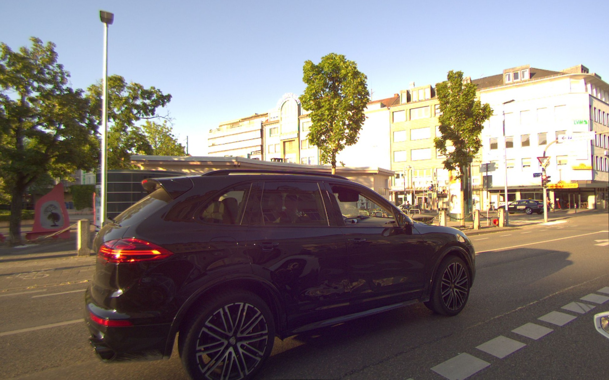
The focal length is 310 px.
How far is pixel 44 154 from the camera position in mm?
12763

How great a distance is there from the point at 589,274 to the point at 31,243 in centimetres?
1721

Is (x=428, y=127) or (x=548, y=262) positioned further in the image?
(x=428, y=127)

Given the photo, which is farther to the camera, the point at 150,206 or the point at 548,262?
the point at 548,262

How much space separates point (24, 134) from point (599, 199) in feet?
192

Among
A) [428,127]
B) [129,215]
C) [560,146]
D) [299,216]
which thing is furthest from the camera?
[428,127]

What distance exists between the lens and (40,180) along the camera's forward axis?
48467 millimetres

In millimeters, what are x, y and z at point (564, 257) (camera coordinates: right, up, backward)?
(6123, -1493, -7418)

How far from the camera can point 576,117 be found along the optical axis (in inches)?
1538

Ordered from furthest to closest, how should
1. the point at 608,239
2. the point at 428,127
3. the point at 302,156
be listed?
the point at 302,156 > the point at 428,127 > the point at 608,239

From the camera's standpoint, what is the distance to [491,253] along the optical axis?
8097mm

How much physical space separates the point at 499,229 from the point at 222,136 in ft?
213

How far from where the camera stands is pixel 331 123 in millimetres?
12429

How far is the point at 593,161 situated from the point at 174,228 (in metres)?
54.8

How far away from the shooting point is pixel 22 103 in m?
14.0

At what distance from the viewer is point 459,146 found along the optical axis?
1666 centimetres

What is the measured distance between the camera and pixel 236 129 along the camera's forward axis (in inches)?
2754

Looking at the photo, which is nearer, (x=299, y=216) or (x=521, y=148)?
(x=299, y=216)

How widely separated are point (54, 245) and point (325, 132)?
1095 cm

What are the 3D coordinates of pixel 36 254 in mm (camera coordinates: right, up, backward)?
(-7836, -1730, -9055)

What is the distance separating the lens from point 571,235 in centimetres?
1229

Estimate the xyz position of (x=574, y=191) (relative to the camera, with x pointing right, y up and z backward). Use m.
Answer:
(34.48, 0.10, -40.16)

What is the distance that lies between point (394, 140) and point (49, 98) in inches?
1823
